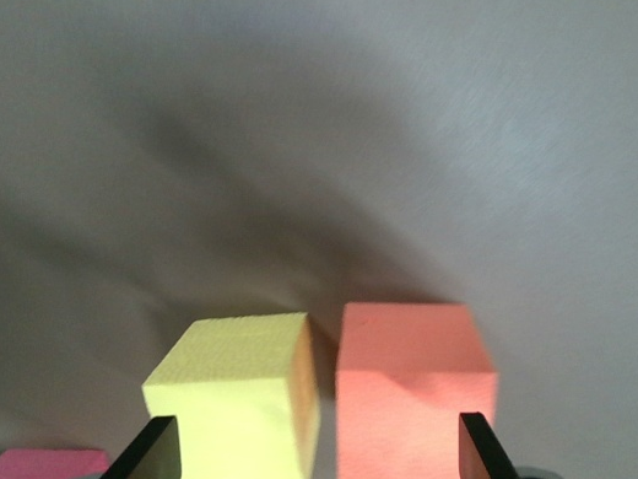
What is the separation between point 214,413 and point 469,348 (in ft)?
0.346

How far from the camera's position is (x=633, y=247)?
20.9cm

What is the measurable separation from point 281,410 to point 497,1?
0.609 ft

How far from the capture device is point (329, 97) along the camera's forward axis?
20.6 centimetres

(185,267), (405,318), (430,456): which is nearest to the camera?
(430,456)

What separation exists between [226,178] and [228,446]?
0.115 m

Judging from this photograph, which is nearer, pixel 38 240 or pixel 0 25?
pixel 0 25

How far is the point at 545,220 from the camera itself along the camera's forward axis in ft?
0.689

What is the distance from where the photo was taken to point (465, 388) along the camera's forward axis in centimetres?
17.3

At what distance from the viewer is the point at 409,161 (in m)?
0.210

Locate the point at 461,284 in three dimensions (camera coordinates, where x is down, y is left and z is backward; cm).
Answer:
(2.1, -6.9, -22.3)

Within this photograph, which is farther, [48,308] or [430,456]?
[48,308]

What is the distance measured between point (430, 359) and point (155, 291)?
0.140 metres

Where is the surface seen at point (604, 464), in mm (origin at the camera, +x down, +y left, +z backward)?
(122, -154, -242)

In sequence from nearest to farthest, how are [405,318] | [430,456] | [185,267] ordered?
[430,456] → [405,318] → [185,267]

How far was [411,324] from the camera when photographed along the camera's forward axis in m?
0.208

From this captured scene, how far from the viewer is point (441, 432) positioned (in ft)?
0.585

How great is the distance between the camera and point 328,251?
0.226 meters

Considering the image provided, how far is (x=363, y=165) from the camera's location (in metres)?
0.213

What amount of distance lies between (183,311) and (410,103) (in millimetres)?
149

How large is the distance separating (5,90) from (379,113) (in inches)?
6.62

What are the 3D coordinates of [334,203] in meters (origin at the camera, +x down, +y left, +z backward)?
(-0.017, -0.007, -0.219)

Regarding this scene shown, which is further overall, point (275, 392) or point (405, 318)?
point (405, 318)
